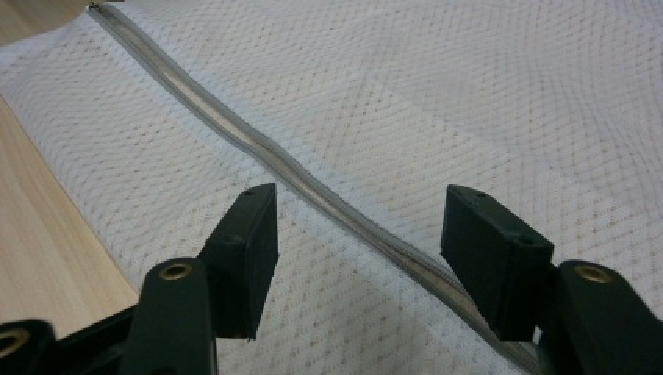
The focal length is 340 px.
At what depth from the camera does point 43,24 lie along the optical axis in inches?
10.14

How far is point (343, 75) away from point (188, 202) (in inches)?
4.59

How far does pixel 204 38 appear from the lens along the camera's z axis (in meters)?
0.235

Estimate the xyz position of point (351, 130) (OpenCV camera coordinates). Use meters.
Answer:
(0.011, -0.031, 0.184)

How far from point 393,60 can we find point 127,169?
167 mm

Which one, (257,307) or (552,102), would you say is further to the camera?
(552,102)

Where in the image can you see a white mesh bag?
(469, 94)

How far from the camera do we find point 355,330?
128 mm

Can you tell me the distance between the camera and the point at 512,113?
0.613ft

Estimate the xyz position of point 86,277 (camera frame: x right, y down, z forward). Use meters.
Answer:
(-0.105, 0.039, 0.146)

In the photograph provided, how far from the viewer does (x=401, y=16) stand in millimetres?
242

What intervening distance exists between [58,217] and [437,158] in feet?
0.615

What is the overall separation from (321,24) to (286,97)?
78 millimetres

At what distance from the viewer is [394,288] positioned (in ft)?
0.448

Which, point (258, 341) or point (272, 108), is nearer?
point (258, 341)

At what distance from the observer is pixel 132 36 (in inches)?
9.32

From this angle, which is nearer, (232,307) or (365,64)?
(232,307)

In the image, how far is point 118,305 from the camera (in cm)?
13.8
